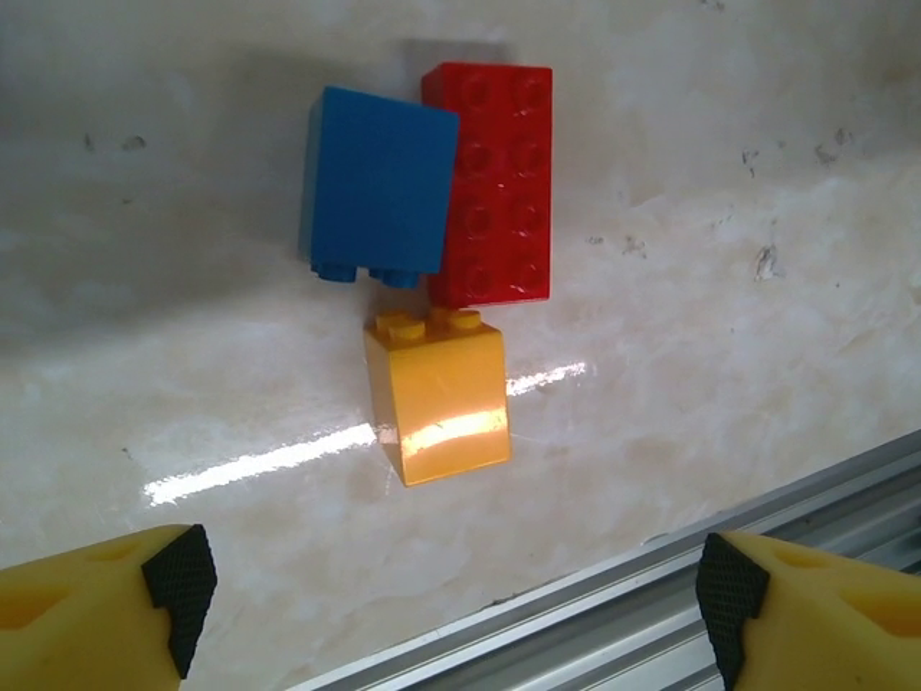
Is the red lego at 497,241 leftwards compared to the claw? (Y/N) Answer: N
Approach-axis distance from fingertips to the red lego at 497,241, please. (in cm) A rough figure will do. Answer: around 8 cm
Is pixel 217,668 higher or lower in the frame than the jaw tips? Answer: lower
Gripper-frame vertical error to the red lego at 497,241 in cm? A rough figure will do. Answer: 3 cm up
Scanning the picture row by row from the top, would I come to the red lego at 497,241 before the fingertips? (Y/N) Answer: Y
